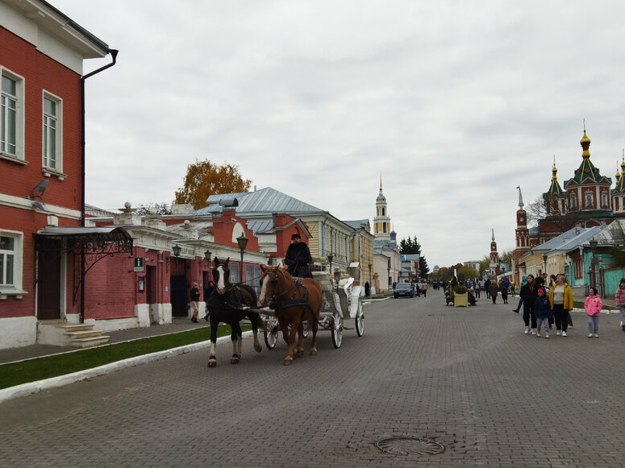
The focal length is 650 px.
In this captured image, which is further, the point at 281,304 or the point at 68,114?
the point at 68,114

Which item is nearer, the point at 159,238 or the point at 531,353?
the point at 531,353

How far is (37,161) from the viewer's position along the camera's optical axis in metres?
17.3

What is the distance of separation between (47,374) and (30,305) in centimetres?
605

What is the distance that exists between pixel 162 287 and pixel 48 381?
15.0 m

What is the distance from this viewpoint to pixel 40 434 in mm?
7200

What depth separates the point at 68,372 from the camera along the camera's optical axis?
11.5 m

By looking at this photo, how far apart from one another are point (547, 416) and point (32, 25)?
16.0 meters

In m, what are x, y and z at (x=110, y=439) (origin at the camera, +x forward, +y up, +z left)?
(6.82, -2.15, 2.10)

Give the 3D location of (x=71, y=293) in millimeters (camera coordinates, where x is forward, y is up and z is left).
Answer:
(18253, -1665, 6702)

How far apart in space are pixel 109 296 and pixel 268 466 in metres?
17.0

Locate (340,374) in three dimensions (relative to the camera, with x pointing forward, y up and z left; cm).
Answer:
(1095, -238, -48)

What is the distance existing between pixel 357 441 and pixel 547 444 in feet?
5.94

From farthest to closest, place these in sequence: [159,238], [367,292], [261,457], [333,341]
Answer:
[367,292] → [159,238] → [333,341] → [261,457]

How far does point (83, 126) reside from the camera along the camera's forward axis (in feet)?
64.5

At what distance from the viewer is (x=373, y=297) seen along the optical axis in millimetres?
68574

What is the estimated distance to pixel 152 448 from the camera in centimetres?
635

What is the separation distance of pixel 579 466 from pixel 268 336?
10726 mm

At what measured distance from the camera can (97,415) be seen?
8.20m

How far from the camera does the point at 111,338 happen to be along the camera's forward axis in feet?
61.6

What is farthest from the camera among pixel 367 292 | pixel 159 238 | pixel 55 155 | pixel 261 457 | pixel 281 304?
pixel 367 292

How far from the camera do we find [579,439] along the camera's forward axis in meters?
6.27

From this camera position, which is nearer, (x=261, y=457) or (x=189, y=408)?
(x=261, y=457)
